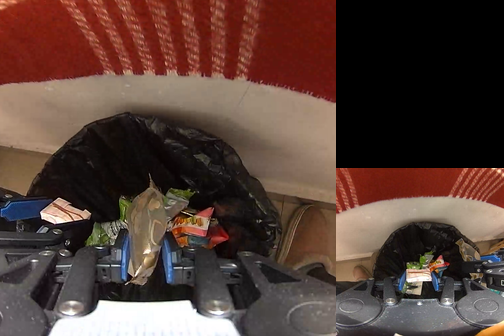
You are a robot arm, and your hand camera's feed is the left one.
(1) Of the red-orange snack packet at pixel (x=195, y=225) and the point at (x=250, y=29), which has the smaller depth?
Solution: the point at (x=250, y=29)
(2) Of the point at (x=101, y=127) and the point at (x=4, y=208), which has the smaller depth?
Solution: the point at (x=4, y=208)
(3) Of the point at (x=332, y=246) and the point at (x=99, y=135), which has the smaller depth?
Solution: the point at (x=99, y=135)
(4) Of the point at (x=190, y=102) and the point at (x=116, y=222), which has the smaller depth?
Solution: the point at (x=190, y=102)
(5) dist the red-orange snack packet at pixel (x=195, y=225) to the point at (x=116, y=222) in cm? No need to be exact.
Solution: 11 centimeters
